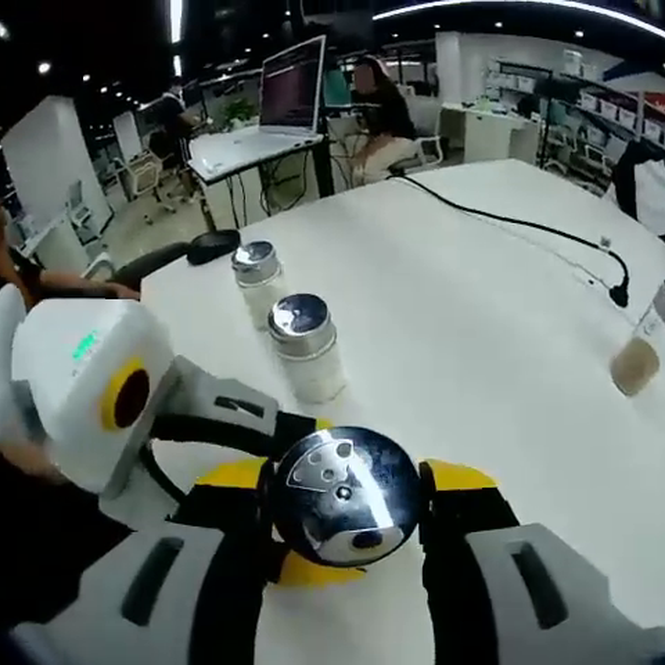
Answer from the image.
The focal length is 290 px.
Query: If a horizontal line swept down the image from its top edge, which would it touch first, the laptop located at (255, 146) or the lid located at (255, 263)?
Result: The laptop
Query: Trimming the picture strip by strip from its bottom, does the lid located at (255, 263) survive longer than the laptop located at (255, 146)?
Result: No
